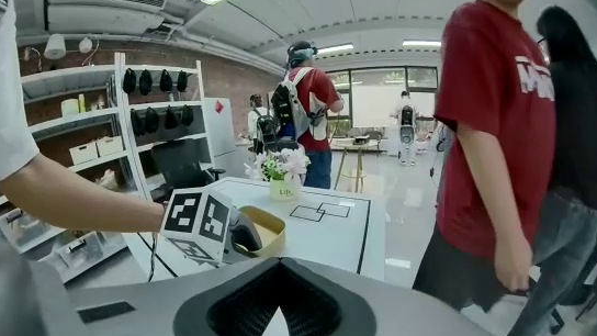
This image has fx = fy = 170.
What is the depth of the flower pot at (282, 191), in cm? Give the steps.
Real size ≈ 10.7 cm
Opposite edges: (270, 189), (300, 189)
Size in the image = 300 - 270 = 30 px
Depth = focal length * real size / size in the image = 170 * 10.7 / 30 = 60.6 cm
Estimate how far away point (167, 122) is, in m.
1.624
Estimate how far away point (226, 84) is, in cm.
318.0
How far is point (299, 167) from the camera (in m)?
0.548
